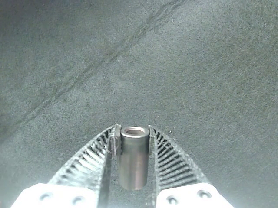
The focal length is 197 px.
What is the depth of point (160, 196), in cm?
7.4
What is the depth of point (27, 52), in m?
0.251
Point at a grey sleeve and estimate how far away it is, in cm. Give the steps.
Pixel: (133, 160)
Opposite edges: (131, 189), (134, 126)
Apparent size = √((134 - 131)² + (189 - 126)²) = 63 px
Actual size ≈ 4.0 cm
Depth = focal length × actual size / apparent size = 197 × 4.0 / 63 = 12.5 cm
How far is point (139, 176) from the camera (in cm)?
12.6
